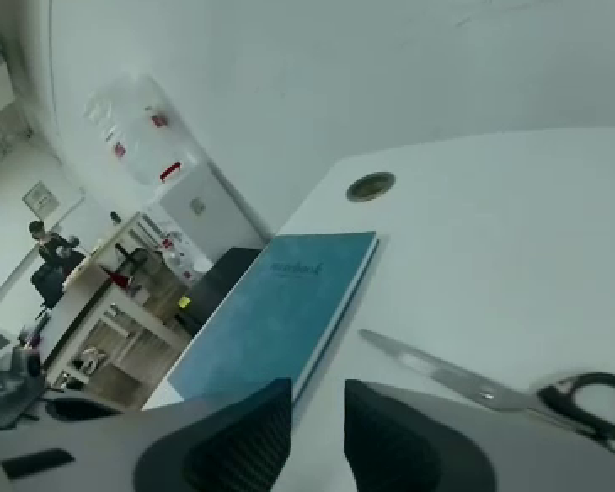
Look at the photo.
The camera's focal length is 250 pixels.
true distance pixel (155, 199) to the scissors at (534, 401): 113.6 cm.
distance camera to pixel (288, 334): 19.4 cm.
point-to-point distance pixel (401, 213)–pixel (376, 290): 10.0 cm.
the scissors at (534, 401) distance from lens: 8.8 cm.
